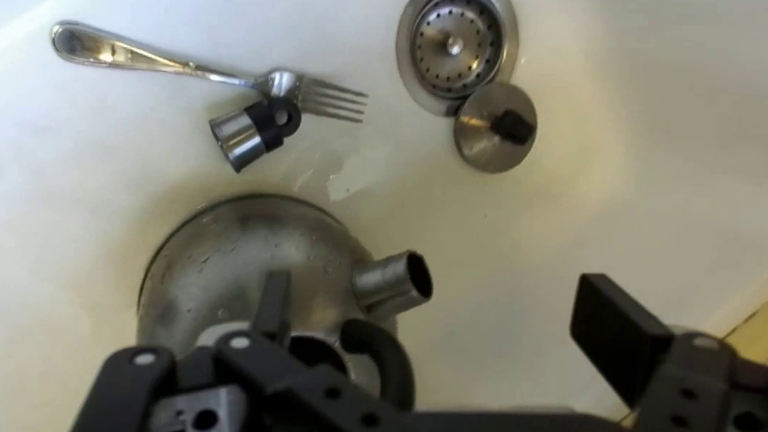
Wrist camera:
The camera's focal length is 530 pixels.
gripper aperture needed for the small round metal lid at pixel 496,116 in centimeters? Use a full sentence. The span of the small round metal lid at pixel 496,116 from edge to edge is 7.0 centimeters.
What is the depth value of the small round metal lid at pixel 496,116 in centimeters? Use a full sentence. The distance between the lens and the small round metal lid at pixel 496,116 is 44.0 centimeters.
